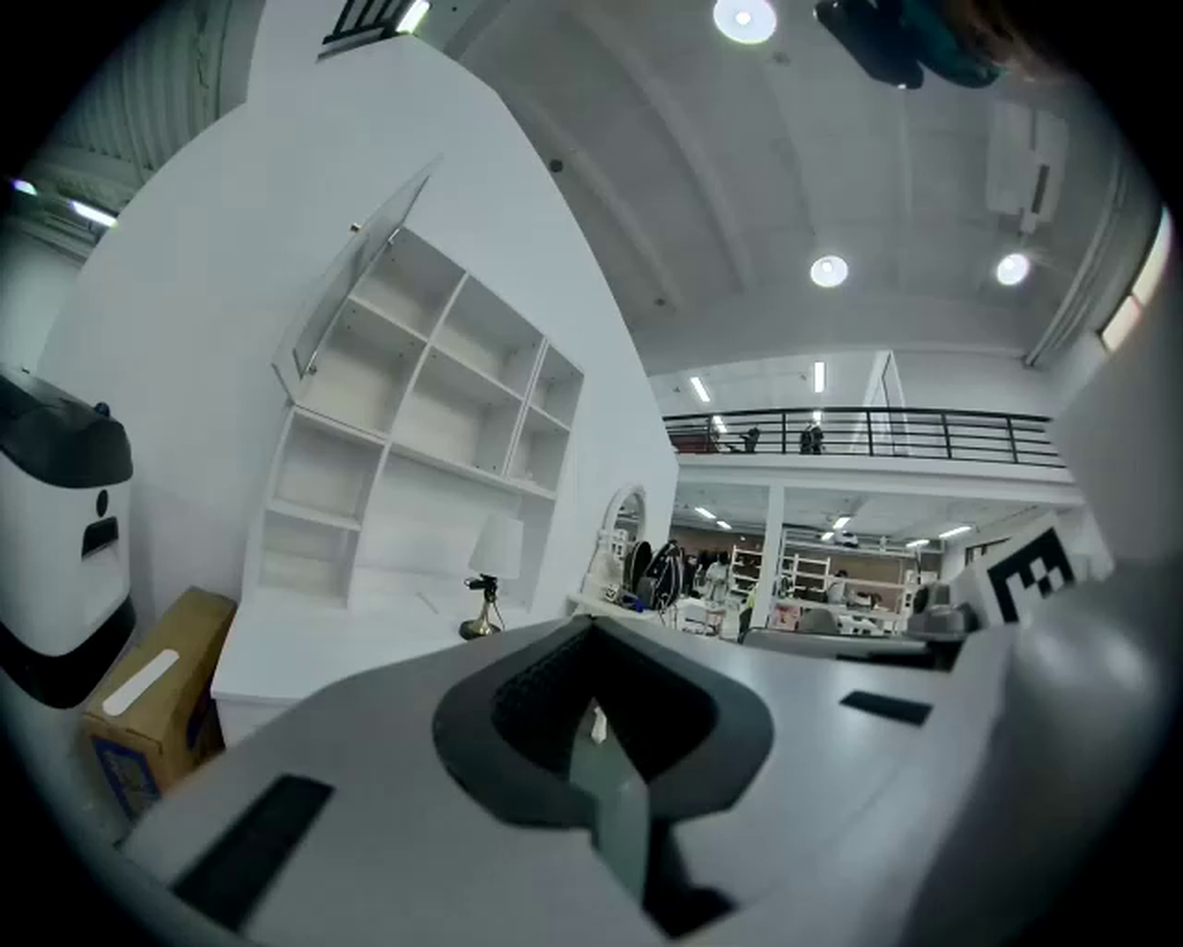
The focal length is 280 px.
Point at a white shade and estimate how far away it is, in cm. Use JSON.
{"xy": [500, 544], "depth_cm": 80.1}
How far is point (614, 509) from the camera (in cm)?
201.7
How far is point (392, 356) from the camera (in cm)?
87.1
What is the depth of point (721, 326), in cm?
513.2
